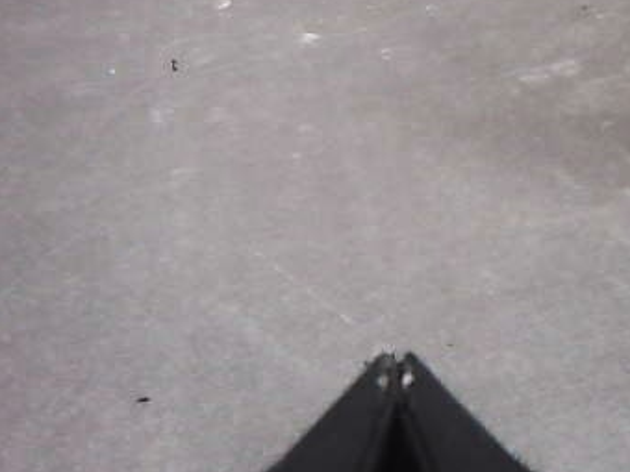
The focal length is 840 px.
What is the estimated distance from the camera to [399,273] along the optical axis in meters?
0.311

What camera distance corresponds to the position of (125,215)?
14.33 inches

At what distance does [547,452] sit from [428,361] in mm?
50

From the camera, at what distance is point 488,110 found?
394 mm

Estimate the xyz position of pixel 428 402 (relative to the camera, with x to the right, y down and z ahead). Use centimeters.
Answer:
(1.5, 2.2, 11.0)

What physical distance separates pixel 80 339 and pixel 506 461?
23.7 cm

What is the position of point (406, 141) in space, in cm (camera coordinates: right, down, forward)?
(4.2, -4.3, 38.1)

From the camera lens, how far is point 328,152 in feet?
1.254

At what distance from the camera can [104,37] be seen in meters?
0.517

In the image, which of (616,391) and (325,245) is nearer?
(616,391)

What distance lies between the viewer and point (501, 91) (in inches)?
16.04

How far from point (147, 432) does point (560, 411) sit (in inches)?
5.01

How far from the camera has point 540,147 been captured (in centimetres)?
36.4

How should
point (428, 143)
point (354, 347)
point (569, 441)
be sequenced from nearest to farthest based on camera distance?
point (569, 441) → point (354, 347) → point (428, 143)

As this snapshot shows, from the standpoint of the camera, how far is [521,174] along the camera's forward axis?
34.9 cm

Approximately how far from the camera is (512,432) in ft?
0.811

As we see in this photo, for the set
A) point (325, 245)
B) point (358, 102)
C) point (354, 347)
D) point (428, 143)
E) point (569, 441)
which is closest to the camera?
point (569, 441)

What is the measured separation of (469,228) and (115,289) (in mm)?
137

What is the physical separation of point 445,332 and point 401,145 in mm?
122

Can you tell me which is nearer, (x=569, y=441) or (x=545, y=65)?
(x=569, y=441)

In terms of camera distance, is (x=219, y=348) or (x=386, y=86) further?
(x=386, y=86)

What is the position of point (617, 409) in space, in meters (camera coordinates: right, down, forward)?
(0.091, 0.053, 0.248)

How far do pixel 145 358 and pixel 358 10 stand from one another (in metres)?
0.289
